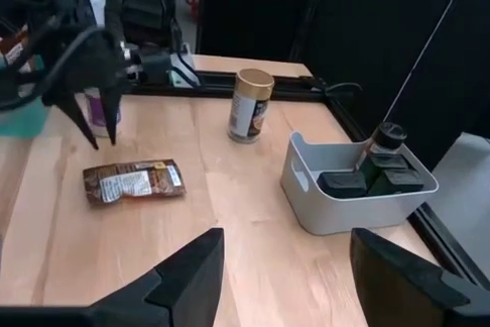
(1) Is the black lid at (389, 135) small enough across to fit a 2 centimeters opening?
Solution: no
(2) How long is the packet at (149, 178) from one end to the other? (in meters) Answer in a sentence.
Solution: At its longest, the packet at (149, 178) measures roughly 0.121 meters.
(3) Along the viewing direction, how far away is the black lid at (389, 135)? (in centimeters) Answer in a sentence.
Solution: The black lid at (389, 135) is at a depth of 47.4 centimeters.
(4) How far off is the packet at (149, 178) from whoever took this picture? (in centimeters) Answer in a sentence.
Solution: In camera coordinates, the packet at (149, 178) has a depth of 44.0 centimeters.
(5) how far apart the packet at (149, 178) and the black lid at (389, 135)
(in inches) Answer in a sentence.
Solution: The packet at (149, 178) and the black lid at (389, 135) sit about 13.6 inches from each other.
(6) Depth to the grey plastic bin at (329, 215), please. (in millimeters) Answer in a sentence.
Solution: The estimated depth of the grey plastic bin at (329, 215) from the camera is 421 millimeters.
